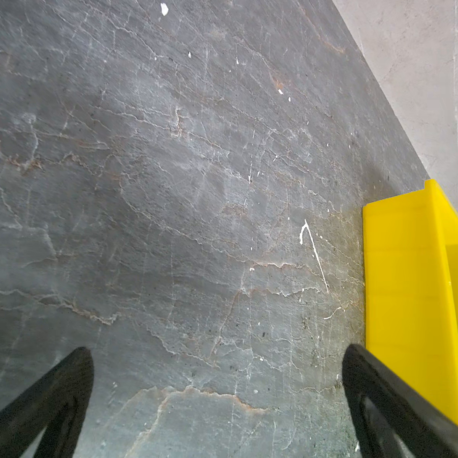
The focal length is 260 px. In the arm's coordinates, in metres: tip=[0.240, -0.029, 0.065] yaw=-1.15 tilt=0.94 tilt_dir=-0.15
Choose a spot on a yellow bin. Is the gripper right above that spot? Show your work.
Yellow bin: at (429, 315)
Spot straight below the gripper: (151, 348)
Offset right in the image: about 0.238 m
Offset up in the image: about 0.010 m
Image right, in the arm's axes = (cos(yaw), sin(yaw)) = (cos(-1.15), sin(-1.15)) = (0.408, -0.913)
Image up, in the arm's axes = (-sin(yaw), cos(yaw)) = (0.913, 0.408)
Move = offset right * image right + offset up * image up = 0.238 * (0.408, -0.913) + 0.010 * (0.913, 0.408) = (0.106, -0.213) m
New position = tip + move = (0.240, -0.029) + (0.106, -0.213) = (0.346, -0.242) m
Length of the move = sqrt(0.106^2 + (-0.213)^2) = 0.238 m
Lined up (within 0.02 m)? 0.238 >= 0.02, so no
